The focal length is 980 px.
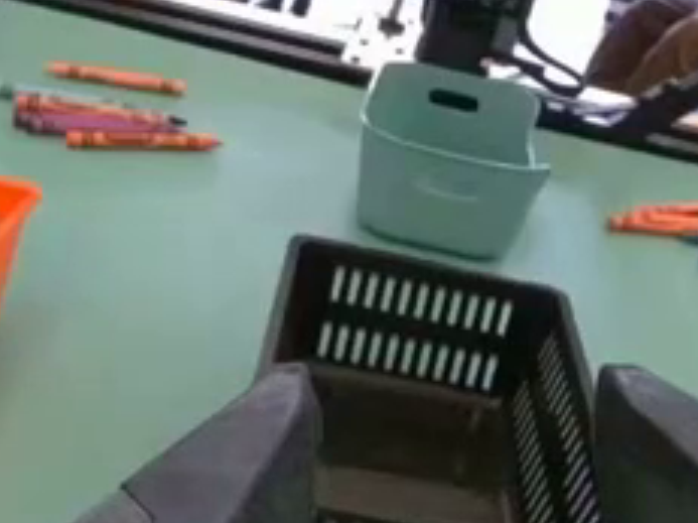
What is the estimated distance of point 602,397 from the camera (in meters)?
0.101

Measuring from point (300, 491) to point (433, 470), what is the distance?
0.277 m

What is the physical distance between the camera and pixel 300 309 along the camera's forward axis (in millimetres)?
382

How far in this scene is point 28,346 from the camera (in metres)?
0.378

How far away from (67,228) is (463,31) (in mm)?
323

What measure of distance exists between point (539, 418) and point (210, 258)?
7.32 inches

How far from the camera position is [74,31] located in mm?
707

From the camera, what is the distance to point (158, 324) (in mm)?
409

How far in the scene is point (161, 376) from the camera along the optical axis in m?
0.380

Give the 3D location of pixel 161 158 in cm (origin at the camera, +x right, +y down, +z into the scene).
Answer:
(-10.6, -5.8, 55.6)

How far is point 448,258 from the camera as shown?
52.3 centimetres

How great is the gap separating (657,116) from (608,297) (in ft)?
0.808

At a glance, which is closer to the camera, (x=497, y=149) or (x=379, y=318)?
(x=379, y=318)

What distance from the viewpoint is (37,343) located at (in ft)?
1.250

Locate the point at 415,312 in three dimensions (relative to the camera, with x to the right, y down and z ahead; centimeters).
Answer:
(2.6, 2.0, 38.4)

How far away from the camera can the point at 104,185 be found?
1.674ft

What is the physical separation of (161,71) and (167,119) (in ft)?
0.330

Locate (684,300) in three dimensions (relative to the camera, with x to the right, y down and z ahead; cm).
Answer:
(18.2, 2.1, 52.8)

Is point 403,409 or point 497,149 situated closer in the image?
point 403,409

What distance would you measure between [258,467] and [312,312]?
1.006 ft
